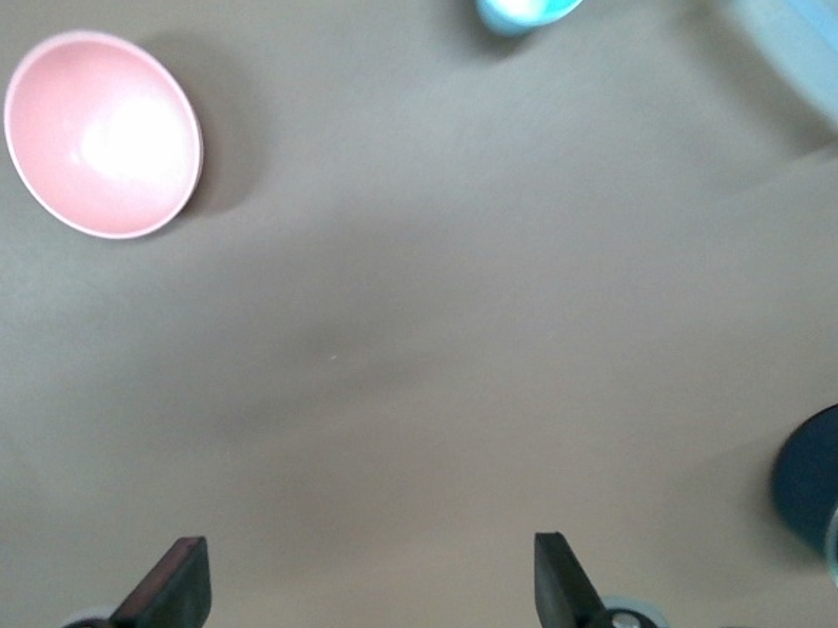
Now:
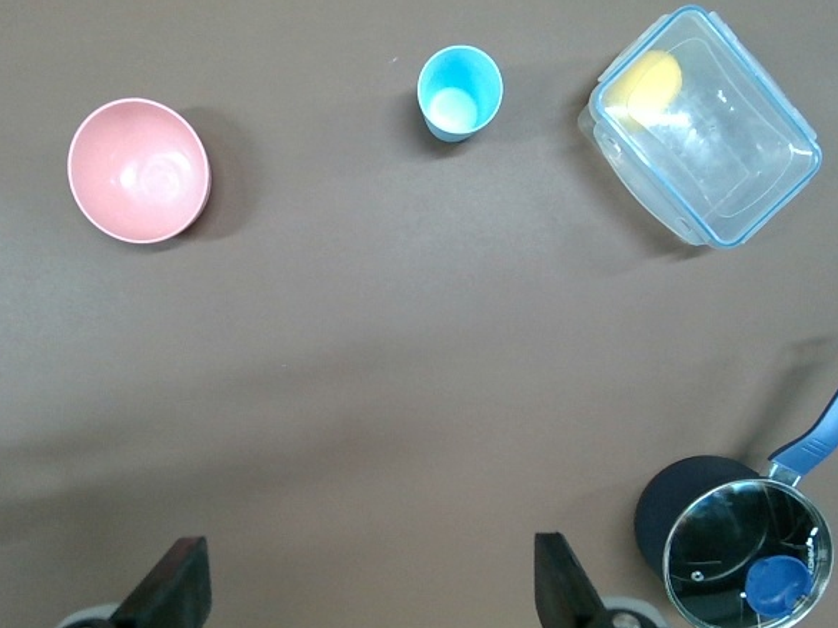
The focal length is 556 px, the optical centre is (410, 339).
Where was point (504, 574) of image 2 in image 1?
[617, 553]
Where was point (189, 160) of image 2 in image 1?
[167, 113]
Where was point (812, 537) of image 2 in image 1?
out of view
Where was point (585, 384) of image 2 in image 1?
[709, 332]
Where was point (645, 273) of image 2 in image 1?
[789, 181]
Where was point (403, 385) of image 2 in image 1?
[483, 362]
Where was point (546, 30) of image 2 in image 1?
out of view
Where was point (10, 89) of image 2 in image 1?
out of view
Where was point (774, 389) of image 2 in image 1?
out of view
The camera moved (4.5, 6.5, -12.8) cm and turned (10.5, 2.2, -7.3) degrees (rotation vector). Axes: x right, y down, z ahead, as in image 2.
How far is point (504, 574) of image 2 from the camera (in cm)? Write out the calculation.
Match in image 1: (617, 553)
Lens distortion: small
With the camera's turn undone = (617, 553) rotated by (-10.5, -2.2, 7.3) degrees = (574, 703)
Shift in y = 703 − 574 = 129 px
Pixels from centre = 703 − 339 = 364 px
Depth = (focal length × move down − pixels from centre × move ahead) ÷ shift = (556 × 6.5 − 364 × (-12.8)) ÷ 129 = (3614 − (-4659.2)) ÷ 129 = 8273.2 ÷ 129 = 64.1 cm
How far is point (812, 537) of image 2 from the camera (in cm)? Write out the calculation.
Match in image 1: out of view, so can't triangulate
Depth by eye ≈ 57.8 cm
